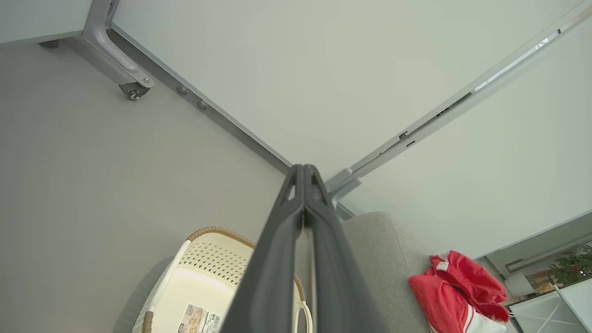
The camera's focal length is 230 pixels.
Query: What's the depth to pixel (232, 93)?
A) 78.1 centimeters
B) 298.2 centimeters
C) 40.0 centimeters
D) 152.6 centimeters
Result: A
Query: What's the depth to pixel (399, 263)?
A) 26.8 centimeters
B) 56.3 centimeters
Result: B
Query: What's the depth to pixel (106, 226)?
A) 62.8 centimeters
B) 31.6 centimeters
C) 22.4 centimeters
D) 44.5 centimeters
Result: D
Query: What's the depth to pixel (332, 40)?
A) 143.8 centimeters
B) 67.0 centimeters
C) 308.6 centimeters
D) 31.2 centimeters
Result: B
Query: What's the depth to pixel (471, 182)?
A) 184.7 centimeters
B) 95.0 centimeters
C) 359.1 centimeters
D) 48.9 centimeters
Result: B
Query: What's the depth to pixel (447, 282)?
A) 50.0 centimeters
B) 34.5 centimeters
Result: A
